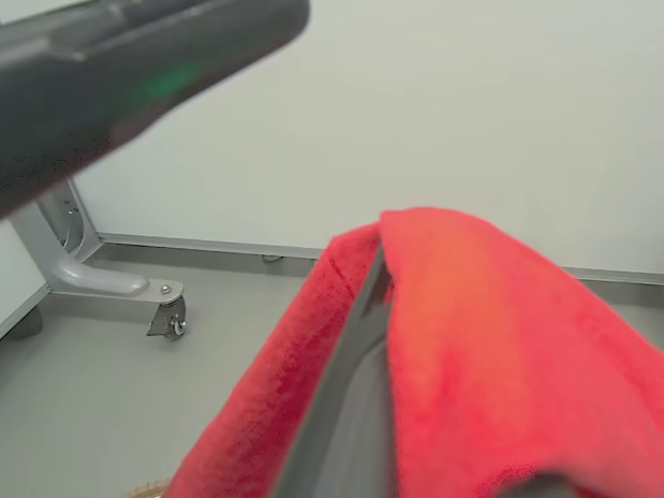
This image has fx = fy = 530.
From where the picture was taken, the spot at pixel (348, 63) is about 67.8 centimetres away.
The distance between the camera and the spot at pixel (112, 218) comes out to 99.1 centimetres.
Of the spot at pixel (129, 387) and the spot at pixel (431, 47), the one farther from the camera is the spot at pixel (129, 387).
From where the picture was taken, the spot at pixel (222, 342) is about 86.0 centimetres away.
